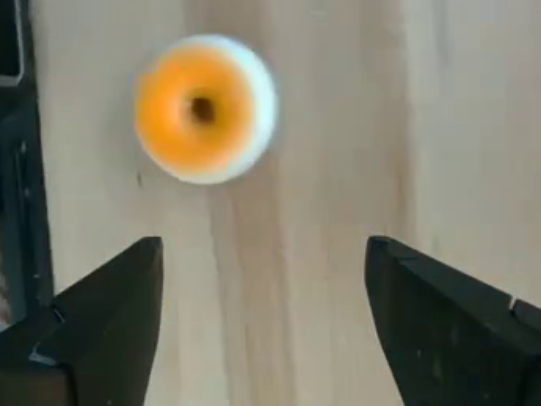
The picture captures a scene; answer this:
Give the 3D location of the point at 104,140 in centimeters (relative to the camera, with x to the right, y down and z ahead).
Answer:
(-6.4, -2.4, 19.1)

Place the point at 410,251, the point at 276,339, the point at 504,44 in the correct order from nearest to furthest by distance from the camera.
the point at 410,251, the point at 504,44, the point at 276,339

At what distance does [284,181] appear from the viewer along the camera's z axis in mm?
177

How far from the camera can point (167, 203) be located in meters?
0.188

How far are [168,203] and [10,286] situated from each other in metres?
0.085

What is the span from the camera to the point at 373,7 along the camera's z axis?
0.537ft

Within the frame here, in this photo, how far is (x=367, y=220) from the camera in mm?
172

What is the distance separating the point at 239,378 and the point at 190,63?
0.372 feet

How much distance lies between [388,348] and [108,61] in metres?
0.146

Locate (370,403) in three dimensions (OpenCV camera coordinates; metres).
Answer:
(0.033, 0.068, 0.179)

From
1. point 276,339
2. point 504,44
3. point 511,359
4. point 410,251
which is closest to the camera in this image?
point 511,359

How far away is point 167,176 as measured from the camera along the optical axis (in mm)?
187

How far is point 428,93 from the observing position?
163 millimetres

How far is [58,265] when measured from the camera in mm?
202

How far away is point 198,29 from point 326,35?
4.6 cm

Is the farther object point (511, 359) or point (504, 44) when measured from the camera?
point (504, 44)

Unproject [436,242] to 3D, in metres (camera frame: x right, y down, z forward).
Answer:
(0.052, 0.012, 0.168)

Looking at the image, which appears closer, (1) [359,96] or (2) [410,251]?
(2) [410,251]

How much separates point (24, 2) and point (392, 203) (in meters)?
0.155

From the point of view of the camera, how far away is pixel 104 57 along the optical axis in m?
0.187

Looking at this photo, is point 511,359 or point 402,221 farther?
point 402,221

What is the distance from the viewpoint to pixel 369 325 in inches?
6.91
